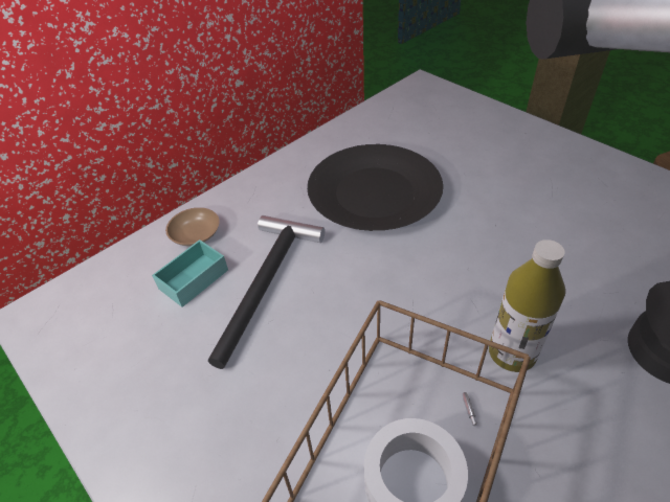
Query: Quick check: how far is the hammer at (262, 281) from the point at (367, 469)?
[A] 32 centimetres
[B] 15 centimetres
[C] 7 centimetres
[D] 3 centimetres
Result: A
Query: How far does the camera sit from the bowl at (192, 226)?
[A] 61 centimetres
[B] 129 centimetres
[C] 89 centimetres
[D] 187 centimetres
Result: C
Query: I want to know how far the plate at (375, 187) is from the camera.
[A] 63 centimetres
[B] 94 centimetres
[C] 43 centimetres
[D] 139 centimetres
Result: B
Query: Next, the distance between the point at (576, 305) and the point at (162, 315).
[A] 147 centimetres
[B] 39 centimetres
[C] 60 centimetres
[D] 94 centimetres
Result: C
